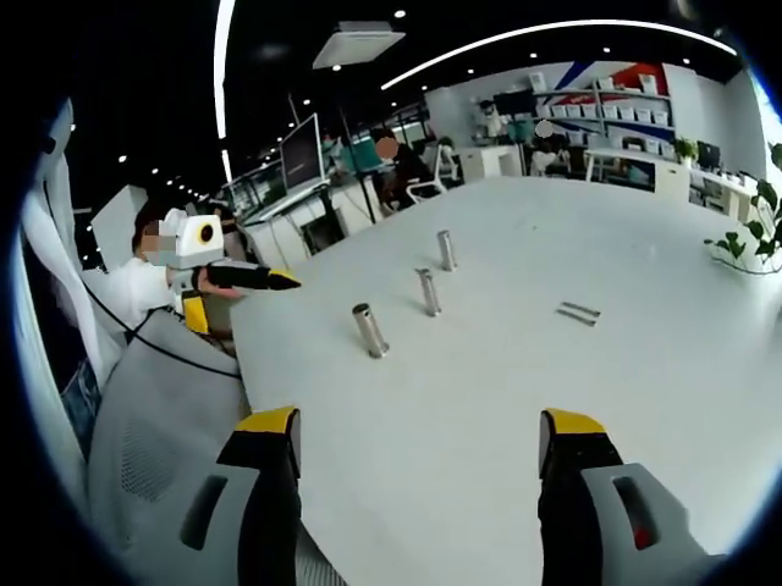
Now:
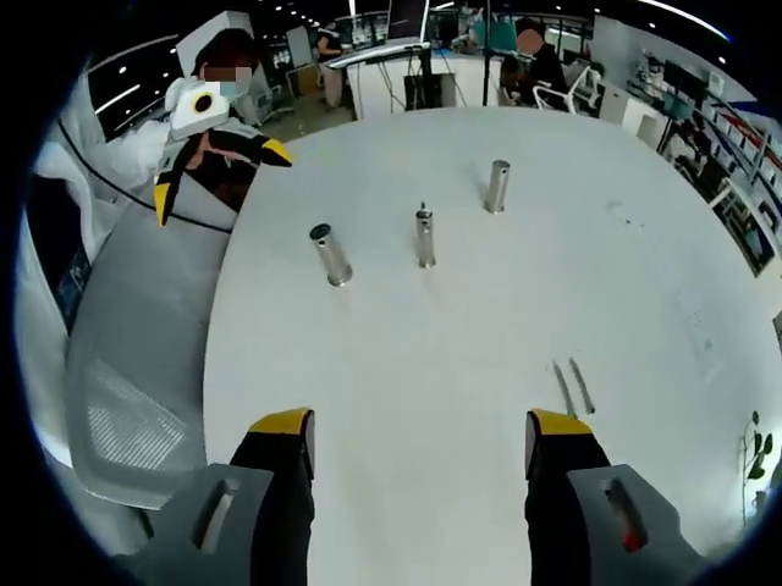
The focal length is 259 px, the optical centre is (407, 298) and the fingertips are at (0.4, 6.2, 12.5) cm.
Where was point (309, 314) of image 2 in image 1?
[371, 383]
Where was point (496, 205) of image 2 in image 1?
[451, 264]
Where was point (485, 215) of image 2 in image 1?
[448, 273]
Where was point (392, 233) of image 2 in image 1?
[396, 304]
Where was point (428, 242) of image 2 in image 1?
[432, 292]
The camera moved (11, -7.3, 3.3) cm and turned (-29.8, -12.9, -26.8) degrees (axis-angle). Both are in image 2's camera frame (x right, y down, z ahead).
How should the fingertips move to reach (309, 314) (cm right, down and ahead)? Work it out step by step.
Same point in image 1: (371, 383)
Lens distortion: small
Corrected for the turn = (371, 383) rotated by (29.8, 12.9, 26.8) degrees = (427, 238)
Disparity in x = 427 - 309 = 118 px
Pixels from centre = 427 - 407 = 20 px
Depth = (focal length × move right - pixels from centre × move ahead) / disparity = (259 × 11 - 20 × 3.3) / 118 = (2849 - 66) / 118 = 2783 / 118 = 23.6 cm
Right of the camera ≈ -9.4 cm
Down from the camera ≈ 1.6 cm
Offset = (right, down, depth) - fingertips = (-9.4, 1.6, 23.6) - (0.4, 6.2, 12.5) = (-9.8, -4.6, 11.1) cm
Would the fingertips close on that exact spot? no
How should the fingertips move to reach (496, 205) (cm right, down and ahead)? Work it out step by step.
Same point in image 1: (451, 264)
Lens distortion: too large to triangulate
Estimated depth ≈ 28.0 cm
Right of the camera ≈ 10.6 cm
Down from the camera ≈ -11.0 cm
Offset = (right, down, depth) - fingertips = (10.6, -11.0, 28.0) - (0.4, 6.2, 12.5) = (10.2, -17.2, 15.5) cm
Would the fingertips close on that exact spot? no
